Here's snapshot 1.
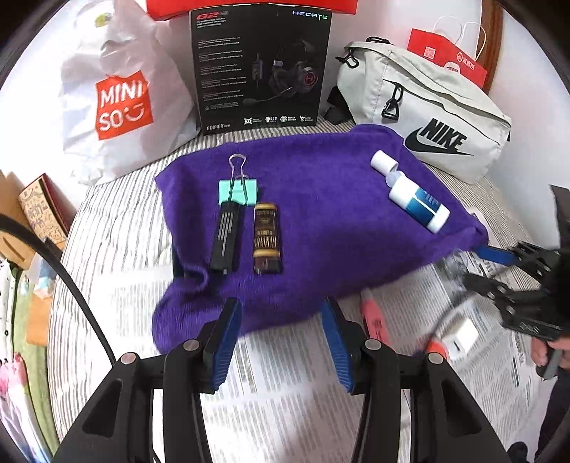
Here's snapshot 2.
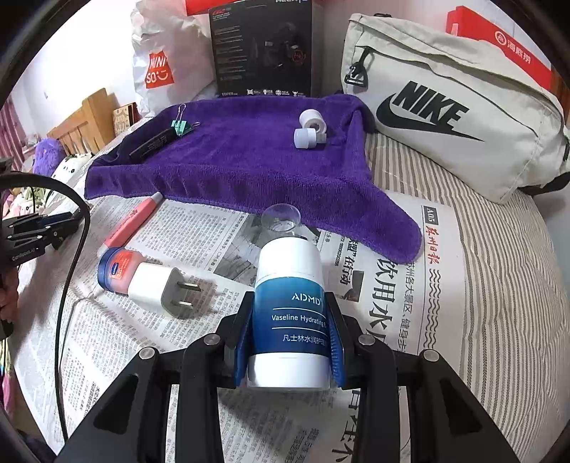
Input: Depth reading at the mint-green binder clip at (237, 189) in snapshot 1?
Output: 23 cm
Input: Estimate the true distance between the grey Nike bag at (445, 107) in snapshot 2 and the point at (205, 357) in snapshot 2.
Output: 31 cm
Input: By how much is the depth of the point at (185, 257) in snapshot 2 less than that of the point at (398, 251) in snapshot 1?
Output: 6 cm
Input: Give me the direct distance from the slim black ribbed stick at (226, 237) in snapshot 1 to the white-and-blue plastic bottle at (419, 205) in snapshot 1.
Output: 21 cm
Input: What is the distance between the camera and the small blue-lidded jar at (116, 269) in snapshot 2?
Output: 12 cm
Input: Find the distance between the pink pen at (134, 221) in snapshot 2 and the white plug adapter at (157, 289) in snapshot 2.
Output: 10 cm
